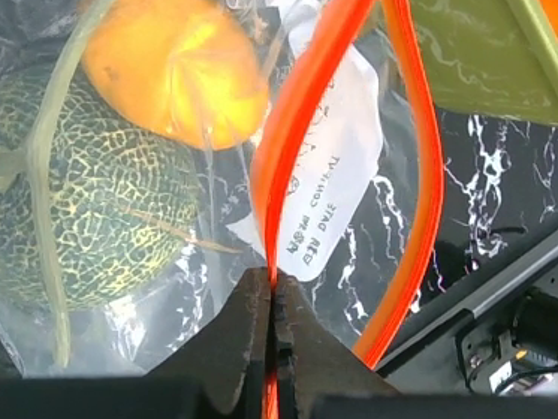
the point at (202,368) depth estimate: 8.5 cm.
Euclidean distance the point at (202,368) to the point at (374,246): 42.6 cm.
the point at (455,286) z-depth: 57.1 cm.
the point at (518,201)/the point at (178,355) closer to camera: The point at (178,355).
